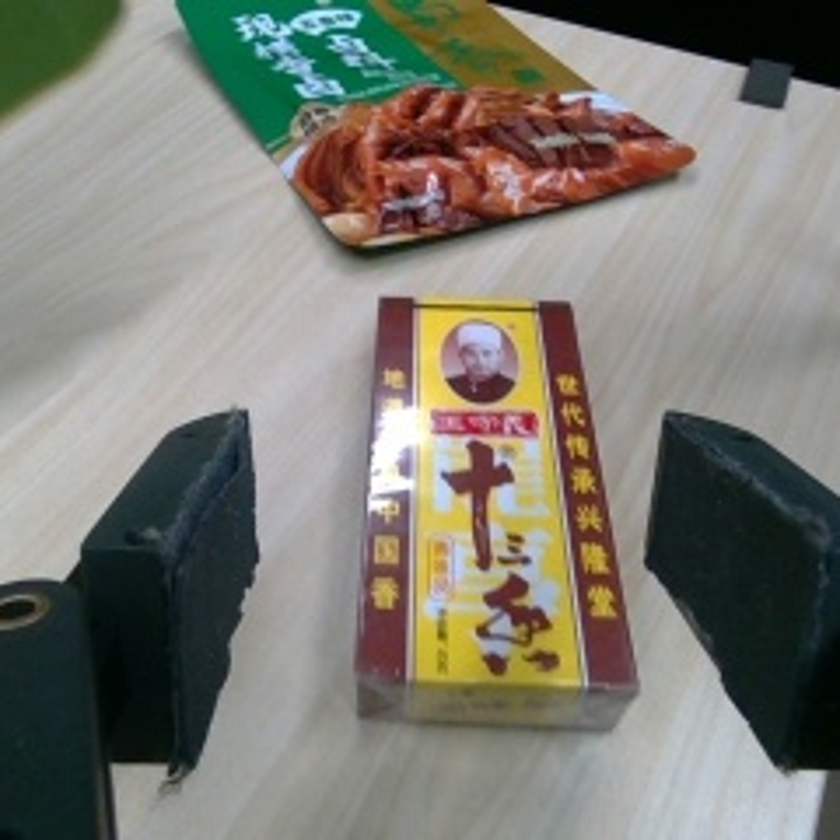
- In the real world, how wide is the yellow-and-maroon box at column 491, row 509?
- Approx. 6 centimeters.
- From this vantage point, how far off is the yellow-and-maroon box at column 491, row 509?
- Approx. 18 centimeters.
